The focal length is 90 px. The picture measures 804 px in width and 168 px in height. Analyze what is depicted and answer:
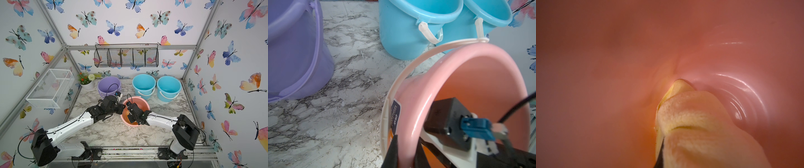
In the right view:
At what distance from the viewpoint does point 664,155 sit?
0.063 meters

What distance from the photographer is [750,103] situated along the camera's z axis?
0.095 meters
